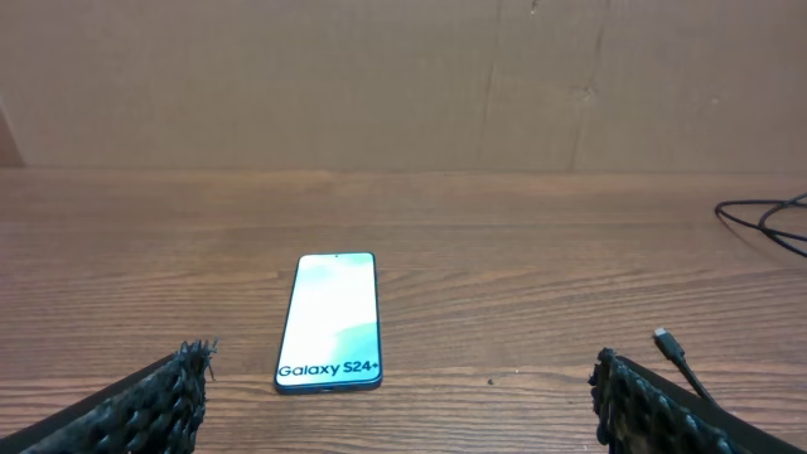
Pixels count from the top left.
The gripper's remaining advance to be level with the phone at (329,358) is 15.5 cm.
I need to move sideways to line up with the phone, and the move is 5.4 cm to the left.
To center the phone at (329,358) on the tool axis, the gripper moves 5.4 cm to the left and 14.5 cm down.
